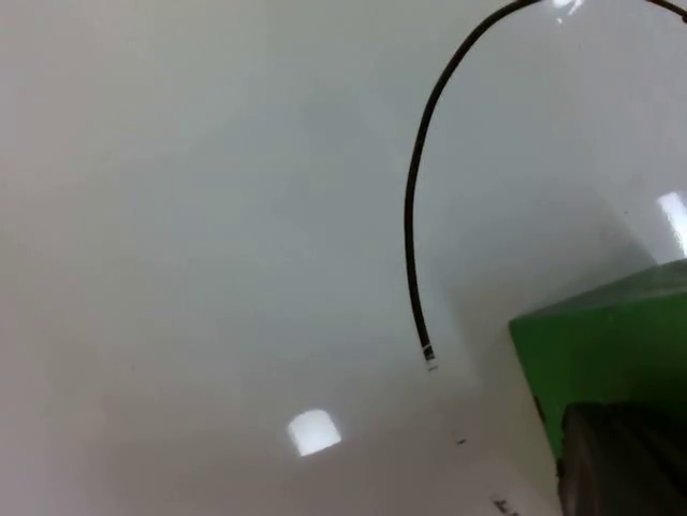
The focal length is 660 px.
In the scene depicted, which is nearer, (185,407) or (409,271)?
(185,407)

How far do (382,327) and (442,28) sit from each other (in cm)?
7.8

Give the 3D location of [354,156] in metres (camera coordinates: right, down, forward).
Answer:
(0.002, -0.026, 0.153)

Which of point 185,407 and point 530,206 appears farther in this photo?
point 530,206

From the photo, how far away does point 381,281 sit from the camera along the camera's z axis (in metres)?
0.149

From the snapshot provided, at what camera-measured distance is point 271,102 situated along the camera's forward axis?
0.491 feet

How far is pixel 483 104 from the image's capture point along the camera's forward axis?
167 millimetres

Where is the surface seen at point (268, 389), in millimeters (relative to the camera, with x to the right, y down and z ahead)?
(-16, 25, 137)

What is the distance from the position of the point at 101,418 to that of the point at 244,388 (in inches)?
1.08

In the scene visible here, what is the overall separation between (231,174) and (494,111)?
0.070 metres

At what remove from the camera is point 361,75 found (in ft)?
0.518

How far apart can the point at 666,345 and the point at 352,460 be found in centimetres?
6.6

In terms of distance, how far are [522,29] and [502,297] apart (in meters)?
0.073

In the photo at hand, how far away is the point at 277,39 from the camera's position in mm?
153

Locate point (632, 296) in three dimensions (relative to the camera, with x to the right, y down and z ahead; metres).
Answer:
(0.053, 0.005, 0.122)

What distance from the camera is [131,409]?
0.129 meters

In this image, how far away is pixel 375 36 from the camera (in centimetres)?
16.1

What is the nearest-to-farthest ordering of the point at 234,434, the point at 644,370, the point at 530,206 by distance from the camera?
the point at 644,370 < the point at 234,434 < the point at 530,206

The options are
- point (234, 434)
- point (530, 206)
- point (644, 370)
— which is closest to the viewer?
point (644, 370)

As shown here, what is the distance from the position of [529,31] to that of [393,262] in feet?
0.251

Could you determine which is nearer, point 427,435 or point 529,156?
point 427,435

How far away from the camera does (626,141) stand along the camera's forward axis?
0.179m

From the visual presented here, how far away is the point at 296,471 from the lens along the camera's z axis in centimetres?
13.6
